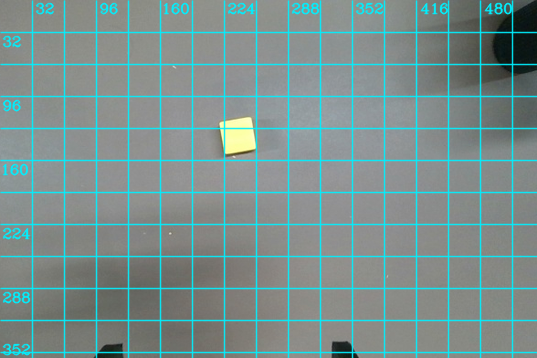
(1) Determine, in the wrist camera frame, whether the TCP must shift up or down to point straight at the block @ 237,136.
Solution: up
